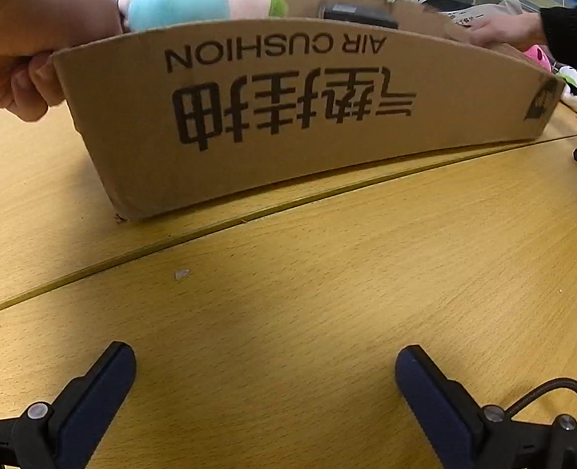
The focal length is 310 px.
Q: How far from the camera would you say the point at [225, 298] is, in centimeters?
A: 11.2
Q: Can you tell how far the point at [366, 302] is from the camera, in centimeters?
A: 11.5
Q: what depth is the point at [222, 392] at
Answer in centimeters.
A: 9.0
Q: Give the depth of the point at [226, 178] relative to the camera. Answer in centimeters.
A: 13.2
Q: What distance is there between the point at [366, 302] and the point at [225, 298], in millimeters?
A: 54
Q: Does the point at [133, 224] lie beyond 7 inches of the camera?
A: No
